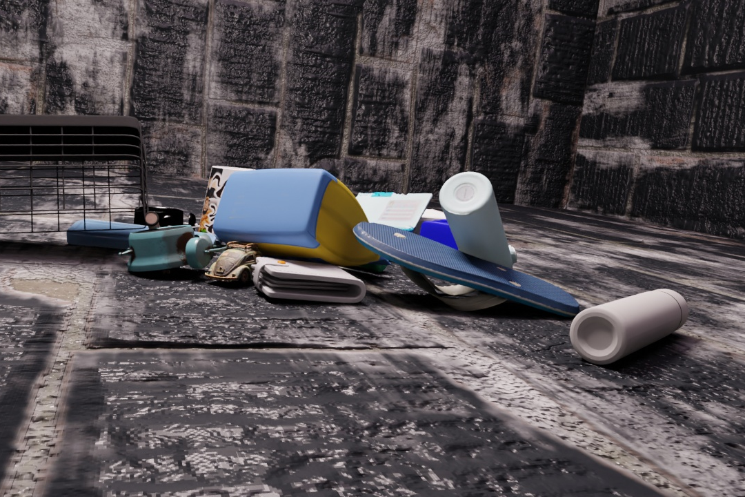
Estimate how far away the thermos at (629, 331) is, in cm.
65.7
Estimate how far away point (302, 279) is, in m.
0.727
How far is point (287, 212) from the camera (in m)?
0.801
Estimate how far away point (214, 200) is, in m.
1.056
